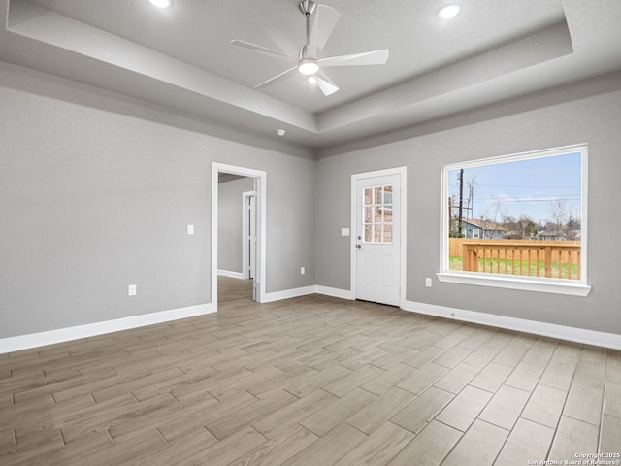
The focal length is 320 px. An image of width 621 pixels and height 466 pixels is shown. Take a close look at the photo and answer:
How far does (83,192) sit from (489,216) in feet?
16.1

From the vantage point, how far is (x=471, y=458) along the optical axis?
5.37 feet

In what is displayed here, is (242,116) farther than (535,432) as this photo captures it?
Yes

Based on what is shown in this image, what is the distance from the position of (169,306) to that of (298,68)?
3.27 metres

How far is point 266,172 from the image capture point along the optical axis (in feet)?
17.5

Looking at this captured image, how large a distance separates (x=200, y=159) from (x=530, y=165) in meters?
4.25

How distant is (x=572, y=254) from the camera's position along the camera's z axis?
359 cm

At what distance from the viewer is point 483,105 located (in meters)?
3.97

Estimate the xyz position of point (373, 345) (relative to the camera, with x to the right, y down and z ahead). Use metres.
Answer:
(0.64, 1.15, 3.29)

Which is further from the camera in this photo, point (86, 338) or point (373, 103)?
point (373, 103)

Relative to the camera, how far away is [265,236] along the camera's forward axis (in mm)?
5344

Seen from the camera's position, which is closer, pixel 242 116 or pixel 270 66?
pixel 270 66

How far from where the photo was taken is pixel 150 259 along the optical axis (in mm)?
3998

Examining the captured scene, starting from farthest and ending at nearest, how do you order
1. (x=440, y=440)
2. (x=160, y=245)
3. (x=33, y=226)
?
1. (x=160, y=245)
2. (x=33, y=226)
3. (x=440, y=440)

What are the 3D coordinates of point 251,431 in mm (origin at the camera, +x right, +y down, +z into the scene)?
(-341, 1153, 1859)

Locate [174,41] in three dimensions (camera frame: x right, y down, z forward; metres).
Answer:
(-1.34, -1.88, 3.13)

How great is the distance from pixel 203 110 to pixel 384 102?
239 cm

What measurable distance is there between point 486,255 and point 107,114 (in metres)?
5.00

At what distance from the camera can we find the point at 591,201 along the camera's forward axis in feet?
10.8

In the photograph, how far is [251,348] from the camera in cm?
320

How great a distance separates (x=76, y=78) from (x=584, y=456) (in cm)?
506

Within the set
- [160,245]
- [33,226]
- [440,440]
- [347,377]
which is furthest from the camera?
[160,245]

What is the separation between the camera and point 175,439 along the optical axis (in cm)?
178
